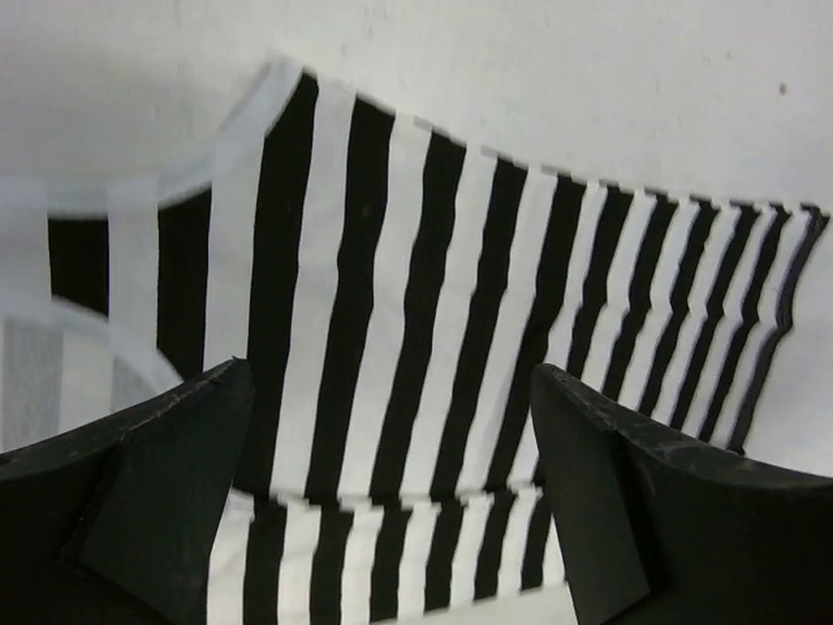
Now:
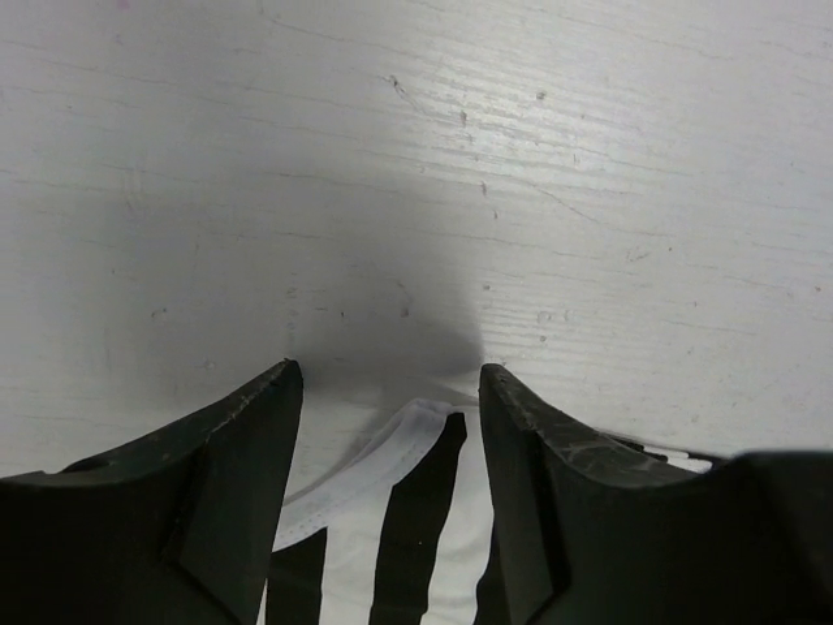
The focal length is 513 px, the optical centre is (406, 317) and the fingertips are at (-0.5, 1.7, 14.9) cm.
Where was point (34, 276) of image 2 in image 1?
out of view
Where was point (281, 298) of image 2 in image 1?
out of view
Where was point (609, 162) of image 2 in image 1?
out of view
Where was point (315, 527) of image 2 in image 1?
[202, 181]
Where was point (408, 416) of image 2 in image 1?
[272, 70]
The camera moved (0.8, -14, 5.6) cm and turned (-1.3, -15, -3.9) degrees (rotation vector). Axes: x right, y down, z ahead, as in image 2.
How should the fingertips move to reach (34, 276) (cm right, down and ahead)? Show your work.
Same point in image 1: out of view, so can't triangulate
Depth by eye ≈ 13.2 cm
Right of the camera = (x − centre x) × depth / focal length = (34 − 406) × 13.2 / 513 = -9.6 cm
Down from the camera = (y − centre y) × depth / focal length = (276 − 317) × 13.2 / 513 = -1.1 cm
From the fingertips = (right, down, depth) − fingertips = (-9.6, -1.1, 13.2) − (-0.5, 1.7, 14.9) = (-9.1, -2.8, -1.7) cm
Between the fingers? no
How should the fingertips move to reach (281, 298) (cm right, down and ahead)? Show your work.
Same point in image 1: out of view, so can't triangulate
Depth by eye ≈ 14.1 cm
Right of the camera = (x − centre x) × depth / focal length = (281 − 406) × 14.1 / 513 = -3.4 cm
Down from the camera = (y − centre y) × depth / focal length = (298 − 317) × 14.1 / 513 = -0.5 cm
From the fingertips = (right, down, depth) − fingertips = (-3.4, -0.5, 14.1) − (-0.5, 1.7, 14.9) = (-2.9, -2.2, -0.8) cm
Between the fingers? no
